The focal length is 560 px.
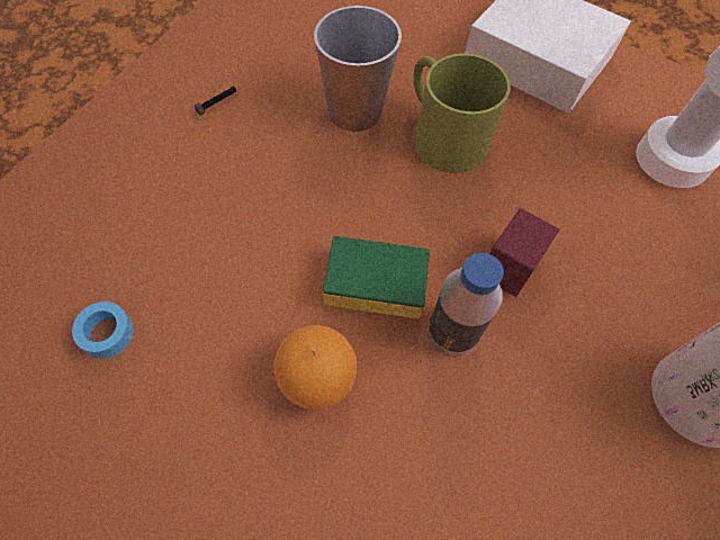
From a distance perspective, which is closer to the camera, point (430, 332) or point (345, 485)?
point (345, 485)

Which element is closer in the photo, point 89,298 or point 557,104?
point 89,298

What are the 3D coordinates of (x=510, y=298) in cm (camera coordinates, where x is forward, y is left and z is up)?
(56.5, -14.8, -2.9)

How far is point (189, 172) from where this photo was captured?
0.625 meters

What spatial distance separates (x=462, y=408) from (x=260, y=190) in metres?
0.313

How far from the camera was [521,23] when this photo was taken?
2.220 feet

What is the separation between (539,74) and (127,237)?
504 millimetres

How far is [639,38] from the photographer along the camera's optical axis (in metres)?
1.703

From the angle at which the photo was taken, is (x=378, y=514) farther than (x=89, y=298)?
No

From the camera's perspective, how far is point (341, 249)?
0.547 meters

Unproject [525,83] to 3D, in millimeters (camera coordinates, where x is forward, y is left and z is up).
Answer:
(688, -200, 225)

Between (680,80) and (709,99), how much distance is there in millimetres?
185

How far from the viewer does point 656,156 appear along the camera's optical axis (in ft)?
2.029

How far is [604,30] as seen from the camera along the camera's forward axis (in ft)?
2.211

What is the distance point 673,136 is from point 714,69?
0.097m

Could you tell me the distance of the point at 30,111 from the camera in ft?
4.916

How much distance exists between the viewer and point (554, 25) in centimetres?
67.6

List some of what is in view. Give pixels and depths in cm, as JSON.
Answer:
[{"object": "box", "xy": [548, 45], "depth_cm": 66.0}, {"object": "cup", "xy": [357, 81], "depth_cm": 57.9}, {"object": "bolt", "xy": [214, 100], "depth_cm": 66.6}, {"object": "mug", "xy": [456, 129], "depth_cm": 57.6}]
